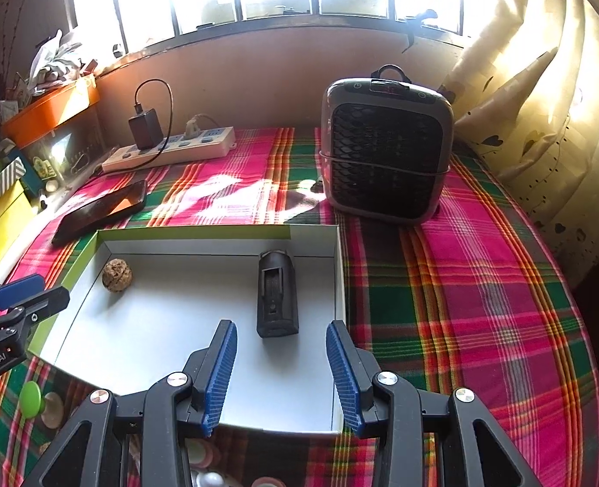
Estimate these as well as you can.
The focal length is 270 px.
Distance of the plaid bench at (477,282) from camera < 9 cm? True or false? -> false
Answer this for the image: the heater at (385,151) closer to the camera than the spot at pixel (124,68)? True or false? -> true
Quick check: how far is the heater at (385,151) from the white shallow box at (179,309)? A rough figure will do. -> 21 cm
